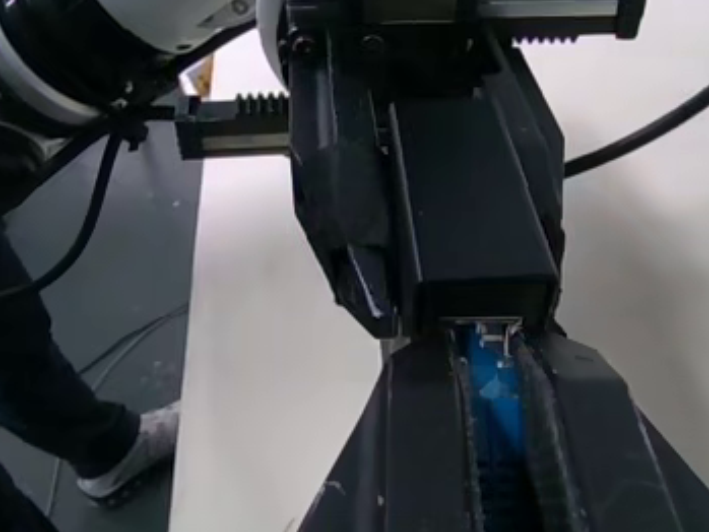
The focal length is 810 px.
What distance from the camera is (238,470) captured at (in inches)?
11.28

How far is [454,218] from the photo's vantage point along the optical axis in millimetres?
112

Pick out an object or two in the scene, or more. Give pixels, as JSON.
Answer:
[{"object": "blue cable", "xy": [494, 390]}]

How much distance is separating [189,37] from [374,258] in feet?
0.573

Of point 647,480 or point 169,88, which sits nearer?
point 647,480

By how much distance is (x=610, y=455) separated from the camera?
6.6 centimetres

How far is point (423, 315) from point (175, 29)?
186 mm

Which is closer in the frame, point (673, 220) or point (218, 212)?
point (673, 220)

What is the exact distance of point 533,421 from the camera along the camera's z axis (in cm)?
7.6

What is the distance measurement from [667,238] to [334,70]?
178 millimetres

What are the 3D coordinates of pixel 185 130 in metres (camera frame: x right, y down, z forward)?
(-0.038, -0.030, 0.183)

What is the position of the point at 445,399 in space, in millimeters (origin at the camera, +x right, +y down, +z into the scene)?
(8, 12, 73)

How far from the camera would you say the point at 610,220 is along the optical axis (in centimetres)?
29.5

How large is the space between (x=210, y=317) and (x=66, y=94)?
4.54 inches

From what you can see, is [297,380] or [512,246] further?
[297,380]

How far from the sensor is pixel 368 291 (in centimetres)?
11.2

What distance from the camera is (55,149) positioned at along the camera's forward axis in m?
0.308

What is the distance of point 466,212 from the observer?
0.113 metres
